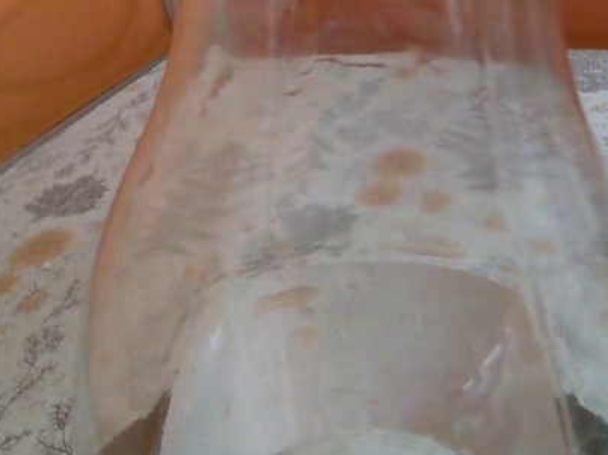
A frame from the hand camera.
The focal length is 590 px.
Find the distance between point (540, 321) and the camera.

27.8 cm

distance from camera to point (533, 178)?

36.4 cm

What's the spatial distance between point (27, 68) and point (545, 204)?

49.4 cm

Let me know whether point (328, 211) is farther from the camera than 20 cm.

yes

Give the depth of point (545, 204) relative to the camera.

34.2 cm

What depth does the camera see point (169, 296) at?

34.5 cm

